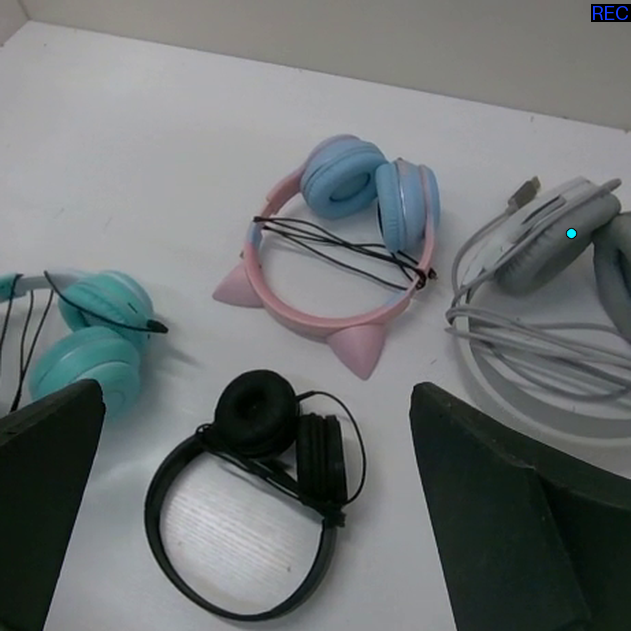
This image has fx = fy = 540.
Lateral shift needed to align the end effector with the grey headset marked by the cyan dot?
Right by 23.6 centimeters
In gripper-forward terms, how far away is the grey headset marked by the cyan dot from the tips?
24.3 centimeters
